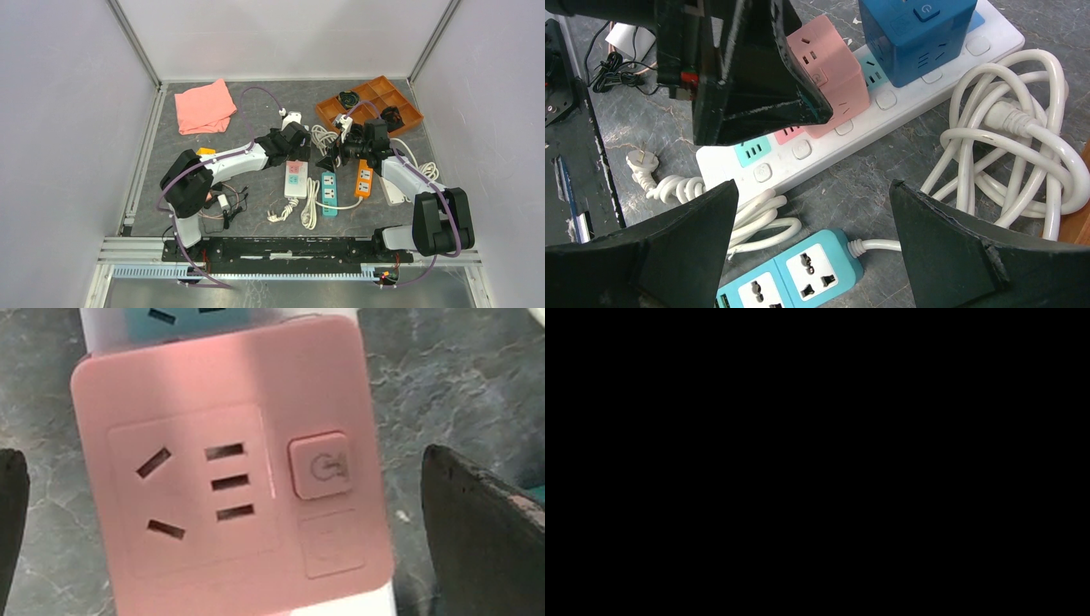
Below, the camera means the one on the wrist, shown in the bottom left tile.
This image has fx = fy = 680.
Prompt: Let me know the depth of the pink cube adapter at (222, 545). I need it in cm. No need to be exact.
Response: approximately 14 centimetres

Prompt: Find the distance between point (302, 526) and the camera. I need it in cm. No need to be exact.
Response: approximately 14 centimetres

Prompt: Verify: point (263, 575) has smaller depth from the camera than point (109, 601). True or false?
Response: true

Prompt: Say which is more distant from the camera: point (46, 511) or point (310, 518).
Response: point (46, 511)

Prompt: Point (295, 533) further away than point (414, 455)? True or false?
Response: false

Prompt: Find the distance between the pink cube adapter at (222, 545) and point (310, 518). I need it in cm. No need to be exact.
Response: approximately 2 centimetres

Prompt: Tell me the distance between point (46, 511) and point (302, 526). I need it in cm. No need to be exact.
Response: approximately 11 centimetres

Prompt: Work out how far point (414, 455) is from point (263, 575). I need it in cm. No need to be exact.
Response: approximately 12 centimetres

